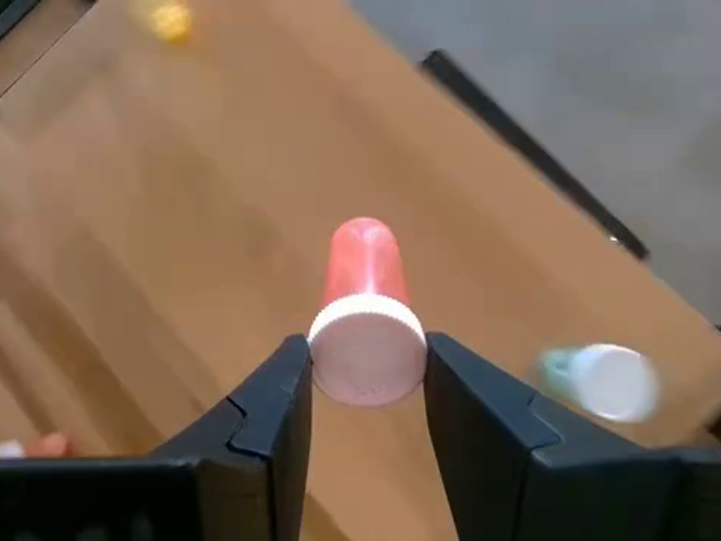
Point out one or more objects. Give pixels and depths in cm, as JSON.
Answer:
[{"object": "pink medicine bottle", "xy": [364, 278], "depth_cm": 11.3}]

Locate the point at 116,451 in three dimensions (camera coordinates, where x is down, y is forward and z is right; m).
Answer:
(0.155, 0.398, -0.209)

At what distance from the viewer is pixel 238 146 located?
266mm

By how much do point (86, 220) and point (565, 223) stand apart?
0.865 feet

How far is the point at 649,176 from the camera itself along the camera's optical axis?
1.234m

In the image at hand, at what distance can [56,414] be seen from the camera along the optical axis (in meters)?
0.407

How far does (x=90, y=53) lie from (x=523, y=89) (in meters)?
1.206

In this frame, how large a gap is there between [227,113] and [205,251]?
0.261 ft

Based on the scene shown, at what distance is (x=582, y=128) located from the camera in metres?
1.262

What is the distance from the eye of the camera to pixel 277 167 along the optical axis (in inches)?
10.32

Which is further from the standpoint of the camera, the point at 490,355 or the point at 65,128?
the point at 65,128

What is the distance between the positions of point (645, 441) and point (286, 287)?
187 millimetres

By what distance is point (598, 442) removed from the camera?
63 millimetres

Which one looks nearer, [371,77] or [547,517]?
[547,517]

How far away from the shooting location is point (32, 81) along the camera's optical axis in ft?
0.943

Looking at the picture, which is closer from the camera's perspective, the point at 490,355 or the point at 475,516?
the point at 475,516

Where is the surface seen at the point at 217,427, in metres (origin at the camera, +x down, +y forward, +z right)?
(0.021, 0.063, -0.019)

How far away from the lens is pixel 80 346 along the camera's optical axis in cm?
41.4
